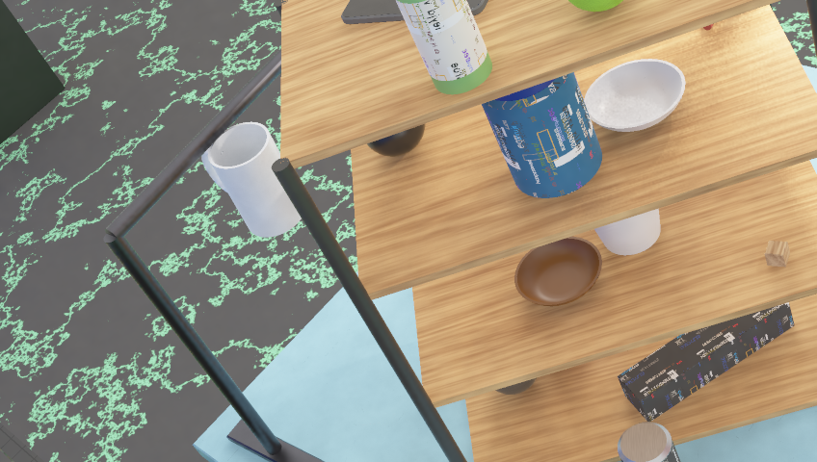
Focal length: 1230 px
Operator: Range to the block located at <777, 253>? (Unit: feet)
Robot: 4ft.
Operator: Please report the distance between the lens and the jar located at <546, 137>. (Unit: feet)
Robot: 4ft.
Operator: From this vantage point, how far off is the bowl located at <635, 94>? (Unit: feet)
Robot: 4ft.
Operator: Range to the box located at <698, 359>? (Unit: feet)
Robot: 4ft.
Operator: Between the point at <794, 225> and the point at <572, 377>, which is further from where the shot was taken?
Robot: The point at <572, 377>.
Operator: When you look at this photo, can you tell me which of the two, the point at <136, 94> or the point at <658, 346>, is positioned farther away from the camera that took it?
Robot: The point at <136, 94>.
